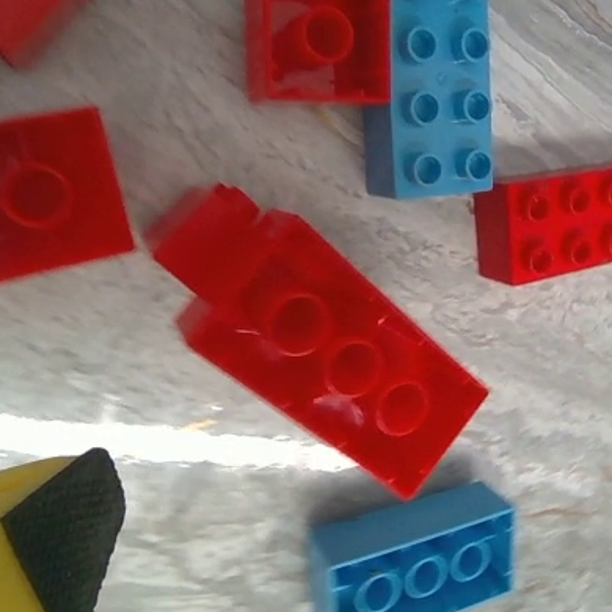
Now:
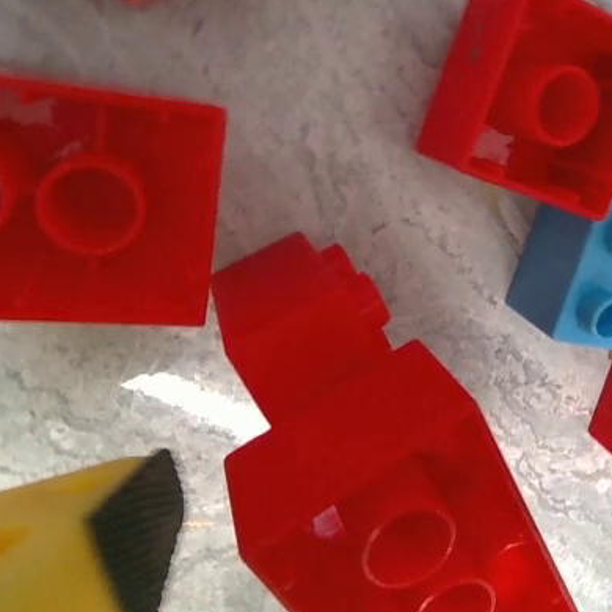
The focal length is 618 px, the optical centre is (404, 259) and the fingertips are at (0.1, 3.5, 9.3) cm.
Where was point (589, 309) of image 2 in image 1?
[410, 168]
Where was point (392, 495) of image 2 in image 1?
[273, 294]
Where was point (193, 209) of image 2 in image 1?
[101, 177]
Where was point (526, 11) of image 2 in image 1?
out of view
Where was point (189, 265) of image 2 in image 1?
[110, 213]
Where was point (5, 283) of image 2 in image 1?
out of view
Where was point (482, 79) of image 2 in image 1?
[262, 36]
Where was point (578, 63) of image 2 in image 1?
[324, 3]
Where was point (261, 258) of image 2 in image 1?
[171, 211]
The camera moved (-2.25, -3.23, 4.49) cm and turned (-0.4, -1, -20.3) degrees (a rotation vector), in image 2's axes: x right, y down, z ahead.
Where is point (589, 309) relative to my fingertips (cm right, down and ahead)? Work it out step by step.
Same point in image 1: (410, 168)
Lens distortion: small
With the camera's turn undone = (410, 168) rotated by (0.4, 1, 20.3) degrees = (453, 173)
Parallax in x = 453 - 589 = -136 px
Pixels from centre = 453 - 404 = 49 px
Depth = (focal length * move right - pixels from centre * move ahead) / parallax = (618 * (-2.25) - 49 * 4.49) / (-136) = (-1390.5 - 220.01) / (-136) = -1610.51 / (-136) = 11.8 cm
Right of the camera = (x - centre x) * depth / focal length = (589 - 404) * 11.8 / 618 = 3.5 cm
Down from the camera = (y - centre y) * depth / focal length = (309 - 259) * 11.8 / 618 = 1.0 cm
Offset = (right, down, depth) - fingertips = (3.5, 1.0, 11.8) - (0.1, 3.5, 9.3) = (3.4, -2.5, 2.5) cm
Between the fingers? no
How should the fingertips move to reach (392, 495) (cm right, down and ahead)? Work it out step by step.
Same point in image 1: (273, 294)
Lens distortion: small
With the camera's turn undone = (273, 294) rotated by (0.4, 1, 20.3) degrees = (281, 244)
Parallax in y = 244 - 495 = -251 px
Pixels from centre = 244 - 259 = -15 px
Depth = (focal length * move down - pixels from centre * move ahead) / parallax = (618 * (-3.23) - (-15) * 4.49) / (-251) = (-1996.14 - (-67.35)) / (-251) = -1928.79 / (-251) = 7.7 cm
Right of the camera = (x - centre x) * depth / focal length = (392 - 404) * 7.7 / 618 = -0.1 cm
Down from the camera = (y - centre y) * depth / focal length = (495 - 259) * 7.7 / 618 = 2.9 cm
Offset = (right, down, depth) - fingertips = (-0.1, 2.9, 7.7) - (0.1, 3.5, 9.3) = (-0.2, -0.6, -1.6) cm
Between the fingers? maybe
